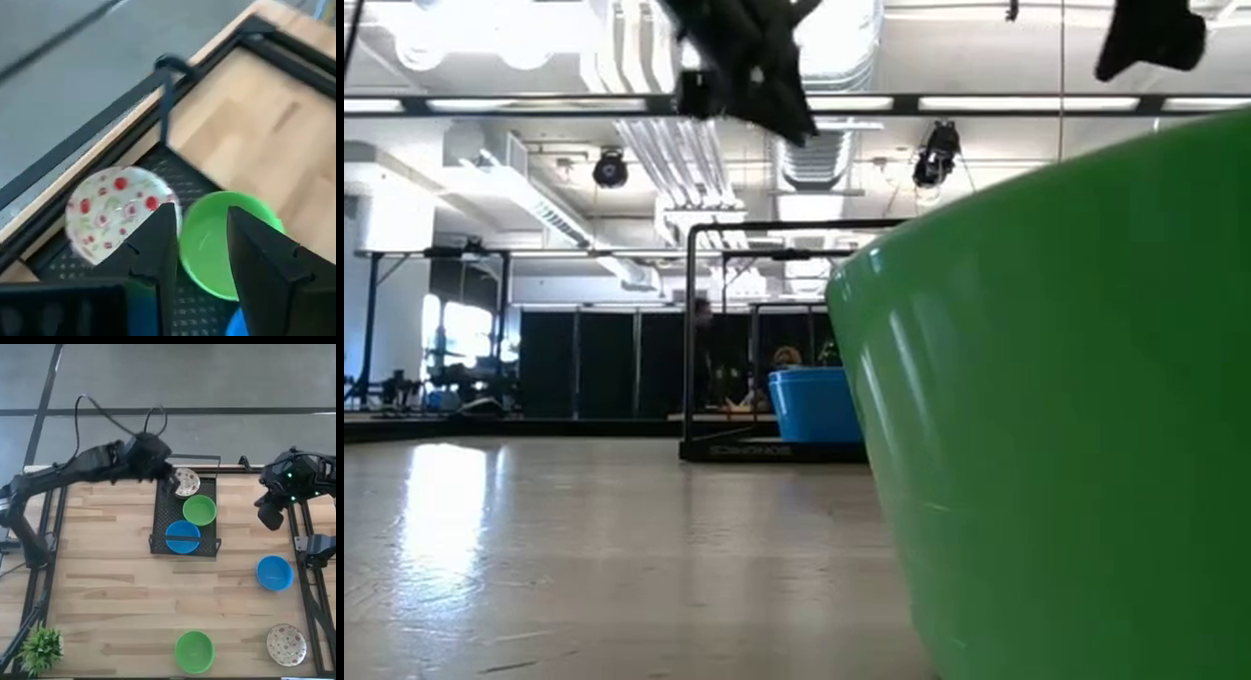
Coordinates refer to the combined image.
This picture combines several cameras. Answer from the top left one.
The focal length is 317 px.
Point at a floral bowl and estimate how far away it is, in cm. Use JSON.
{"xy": [111, 211], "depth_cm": 38.5}
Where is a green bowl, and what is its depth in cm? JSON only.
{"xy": [215, 247], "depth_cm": 38.3}
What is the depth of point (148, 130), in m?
0.458
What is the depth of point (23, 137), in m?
1.423
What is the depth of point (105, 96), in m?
1.581
